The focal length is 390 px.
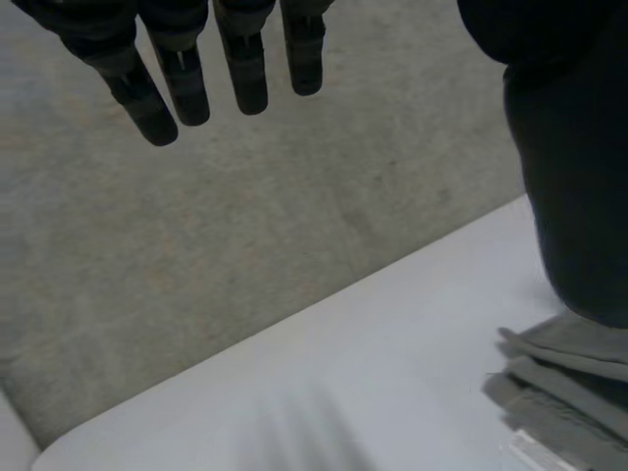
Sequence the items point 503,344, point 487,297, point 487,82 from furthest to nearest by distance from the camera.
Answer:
point 487,82, point 487,297, point 503,344

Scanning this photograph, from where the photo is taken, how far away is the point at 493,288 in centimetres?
48.8

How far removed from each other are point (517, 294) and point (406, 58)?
46.2 centimetres

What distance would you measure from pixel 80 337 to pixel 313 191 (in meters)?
0.433

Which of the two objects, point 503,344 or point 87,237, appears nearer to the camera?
point 503,344

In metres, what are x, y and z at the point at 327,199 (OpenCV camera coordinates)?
(0.021, -0.068, 0.671)

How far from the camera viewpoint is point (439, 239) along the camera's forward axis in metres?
0.728

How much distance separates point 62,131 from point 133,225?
0.166 metres

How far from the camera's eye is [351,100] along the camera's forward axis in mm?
669

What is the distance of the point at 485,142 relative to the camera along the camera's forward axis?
74.3cm

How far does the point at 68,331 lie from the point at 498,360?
0.593m

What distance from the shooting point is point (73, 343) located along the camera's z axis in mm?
585

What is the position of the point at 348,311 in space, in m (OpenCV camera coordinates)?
(0.052, 0.112, 0.591)

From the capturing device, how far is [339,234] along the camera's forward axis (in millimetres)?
681

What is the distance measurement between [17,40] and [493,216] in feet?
2.667

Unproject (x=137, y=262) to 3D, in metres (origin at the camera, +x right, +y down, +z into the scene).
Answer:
(-0.277, 0.037, 0.601)

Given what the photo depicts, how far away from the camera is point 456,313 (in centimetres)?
46.7

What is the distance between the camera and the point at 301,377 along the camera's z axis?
0.470 meters

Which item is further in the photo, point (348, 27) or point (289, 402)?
point (348, 27)

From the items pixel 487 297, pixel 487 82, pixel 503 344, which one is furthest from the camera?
pixel 487 82

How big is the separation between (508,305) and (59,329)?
2.064ft

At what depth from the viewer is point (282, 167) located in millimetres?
647

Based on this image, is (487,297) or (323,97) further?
(323,97)
